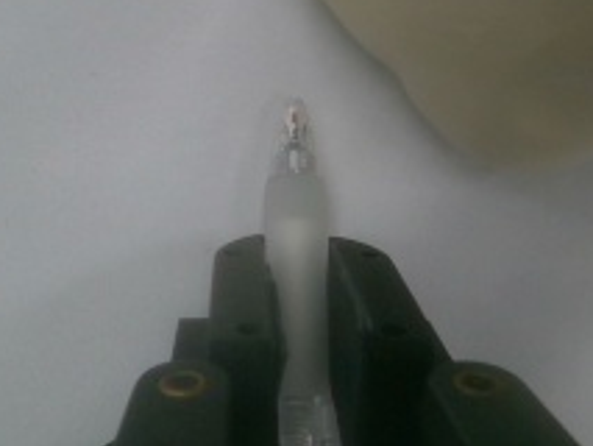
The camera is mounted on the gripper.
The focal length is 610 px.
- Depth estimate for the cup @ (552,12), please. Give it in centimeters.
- 7.7 cm
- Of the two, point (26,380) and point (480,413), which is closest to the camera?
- Point (480,413)
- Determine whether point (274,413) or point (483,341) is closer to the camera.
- Point (274,413)
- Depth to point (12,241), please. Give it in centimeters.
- 10.7 cm
